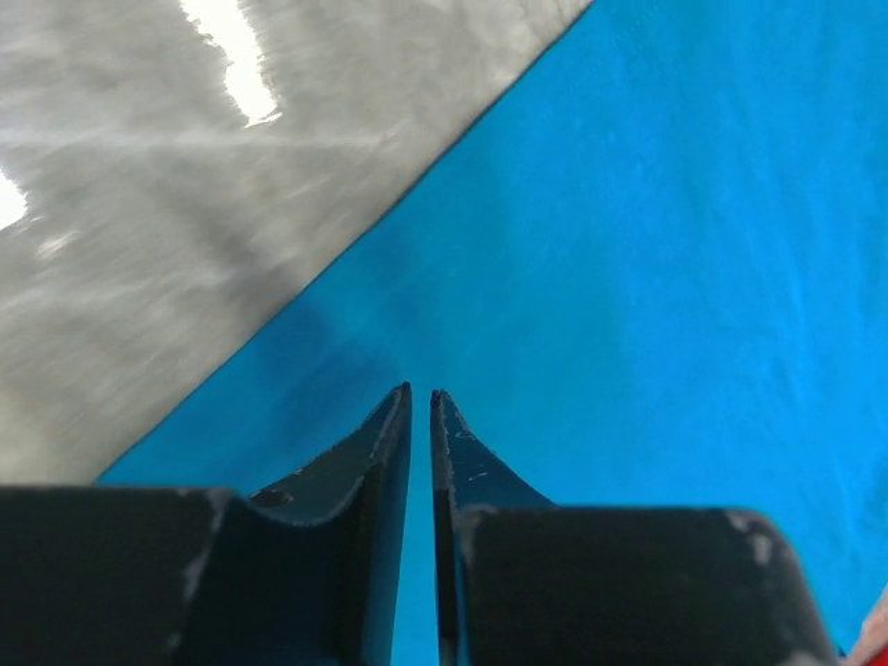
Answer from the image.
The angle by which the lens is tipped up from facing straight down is 35 deg.
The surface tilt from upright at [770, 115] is 89 deg.
